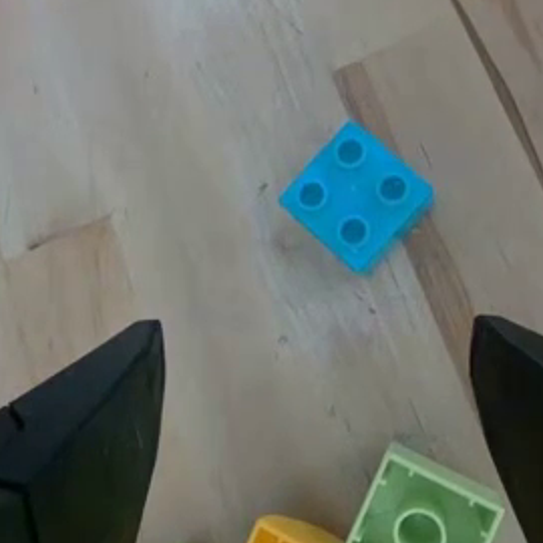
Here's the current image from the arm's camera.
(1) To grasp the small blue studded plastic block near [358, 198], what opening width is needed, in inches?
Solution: The small blue studded plastic block near [358, 198]: about 1.3 inches.
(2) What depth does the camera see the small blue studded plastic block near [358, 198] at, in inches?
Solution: Around 7.2 inches.
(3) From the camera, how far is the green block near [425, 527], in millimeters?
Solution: Around 168 millimeters.
